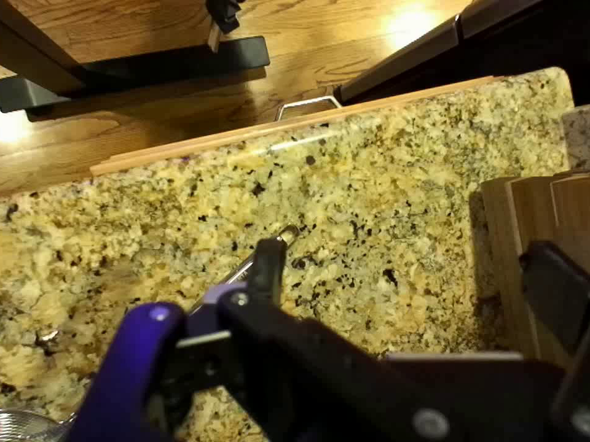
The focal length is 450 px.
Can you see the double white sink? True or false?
false
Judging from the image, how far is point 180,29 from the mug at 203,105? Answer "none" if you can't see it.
none
i need the depth for the counter at 354,185
Answer "none" if you can't see it.
44 cm.
